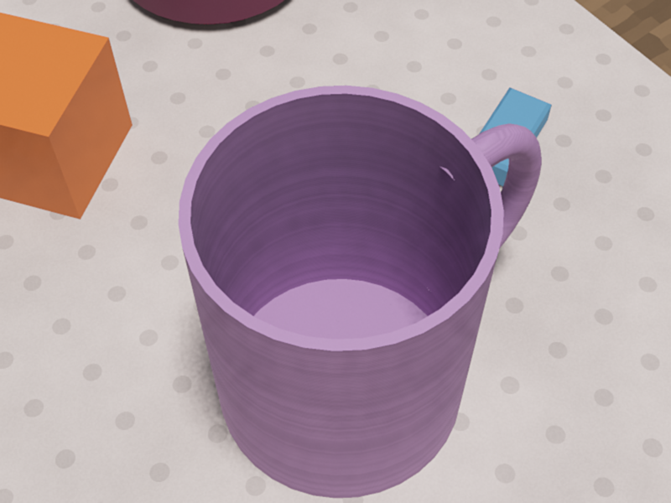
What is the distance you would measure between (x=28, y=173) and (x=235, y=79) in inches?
3.82

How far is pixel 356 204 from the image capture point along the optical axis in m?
0.308

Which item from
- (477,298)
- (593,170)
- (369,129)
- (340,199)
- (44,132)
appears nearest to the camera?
(477,298)

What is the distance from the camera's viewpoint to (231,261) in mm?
299

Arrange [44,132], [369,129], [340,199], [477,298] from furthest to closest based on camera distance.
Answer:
[44,132]
[340,199]
[369,129]
[477,298]

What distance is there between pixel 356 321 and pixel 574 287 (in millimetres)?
80

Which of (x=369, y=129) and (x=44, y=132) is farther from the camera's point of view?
(x=44, y=132)

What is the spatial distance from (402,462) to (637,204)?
5.70 inches

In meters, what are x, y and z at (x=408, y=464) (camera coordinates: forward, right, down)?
(0.299, 0.022, 0.065)

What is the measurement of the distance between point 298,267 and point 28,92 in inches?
4.33

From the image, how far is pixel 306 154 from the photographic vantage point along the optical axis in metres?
0.286

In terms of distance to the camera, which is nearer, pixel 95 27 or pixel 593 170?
pixel 593 170

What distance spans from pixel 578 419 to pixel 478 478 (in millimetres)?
40

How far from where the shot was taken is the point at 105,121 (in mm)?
365

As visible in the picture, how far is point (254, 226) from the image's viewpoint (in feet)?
0.984

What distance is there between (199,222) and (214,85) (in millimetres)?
156

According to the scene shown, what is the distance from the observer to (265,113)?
10.38 inches

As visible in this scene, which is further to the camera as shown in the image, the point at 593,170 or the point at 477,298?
the point at 593,170

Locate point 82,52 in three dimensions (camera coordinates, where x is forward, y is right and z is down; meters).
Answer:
(0.346, -0.089, -0.070)

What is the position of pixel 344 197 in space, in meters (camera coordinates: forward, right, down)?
(0.306, 0.003, -0.017)

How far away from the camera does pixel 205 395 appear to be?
1.071ft

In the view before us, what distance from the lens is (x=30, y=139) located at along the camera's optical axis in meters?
0.330

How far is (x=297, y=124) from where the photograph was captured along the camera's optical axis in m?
0.273
